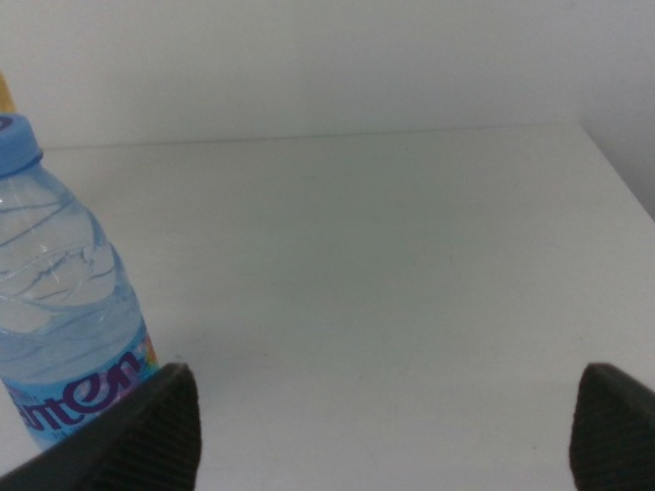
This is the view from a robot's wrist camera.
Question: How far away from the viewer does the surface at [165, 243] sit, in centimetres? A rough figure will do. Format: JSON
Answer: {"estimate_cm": 47}

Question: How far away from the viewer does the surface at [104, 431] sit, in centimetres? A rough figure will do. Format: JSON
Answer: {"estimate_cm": 9}

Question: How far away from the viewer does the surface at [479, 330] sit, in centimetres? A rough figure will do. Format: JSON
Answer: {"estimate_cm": 36}

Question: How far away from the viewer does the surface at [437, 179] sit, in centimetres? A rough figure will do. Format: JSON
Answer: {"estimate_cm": 53}

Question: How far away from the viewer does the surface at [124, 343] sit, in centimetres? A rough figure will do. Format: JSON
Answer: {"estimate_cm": 28}

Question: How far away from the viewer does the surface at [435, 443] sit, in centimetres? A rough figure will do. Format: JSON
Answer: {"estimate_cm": 30}

